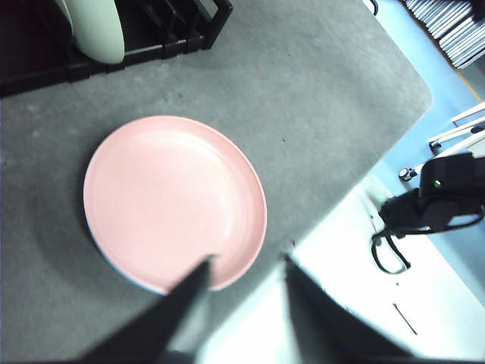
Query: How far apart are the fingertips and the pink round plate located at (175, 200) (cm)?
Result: About 28.0 centimeters straight-line.
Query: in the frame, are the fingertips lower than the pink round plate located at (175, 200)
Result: Yes.
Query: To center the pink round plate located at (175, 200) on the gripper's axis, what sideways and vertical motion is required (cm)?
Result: You'd move 8.4 centimeters to the left and 8.5 centimeters down.
